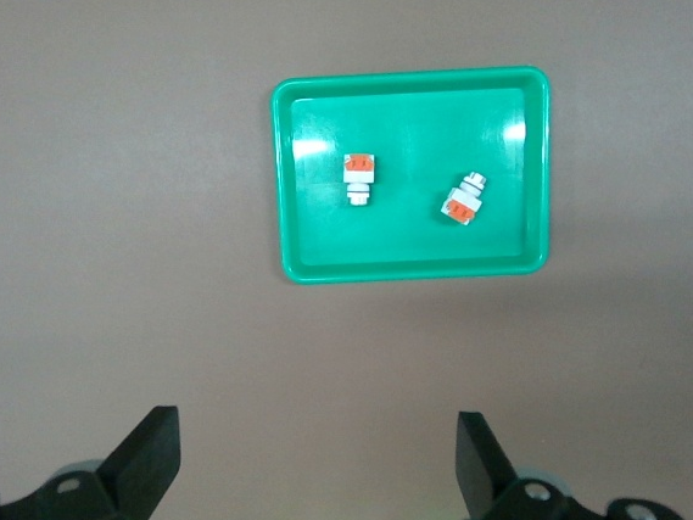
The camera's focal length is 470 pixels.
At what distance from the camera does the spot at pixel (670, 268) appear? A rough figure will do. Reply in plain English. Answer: The spot at pixel (670, 268) lies at roughly 621 millimetres from the camera.
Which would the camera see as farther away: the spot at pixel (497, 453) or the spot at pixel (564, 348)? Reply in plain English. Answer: Of the spot at pixel (497, 453) and the spot at pixel (564, 348), the camera is farther from the spot at pixel (564, 348).
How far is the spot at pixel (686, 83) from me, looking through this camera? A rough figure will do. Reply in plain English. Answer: Looking through the camera, the spot at pixel (686, 83) is about 583 millimetres away.
